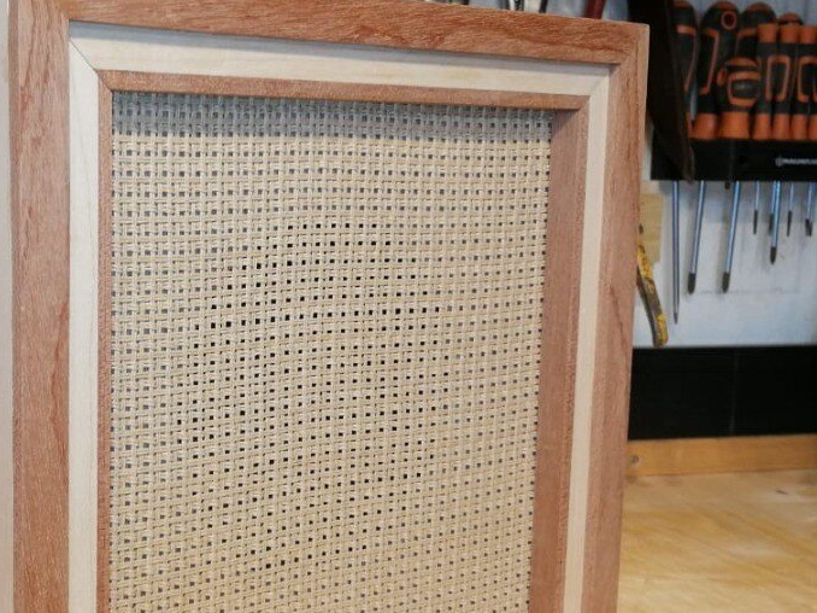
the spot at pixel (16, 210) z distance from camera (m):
0.802
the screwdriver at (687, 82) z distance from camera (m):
1.407
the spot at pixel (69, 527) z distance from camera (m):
0.829
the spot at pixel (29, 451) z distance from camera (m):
0.815
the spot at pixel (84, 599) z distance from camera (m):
0.839
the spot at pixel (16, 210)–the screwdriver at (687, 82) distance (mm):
749
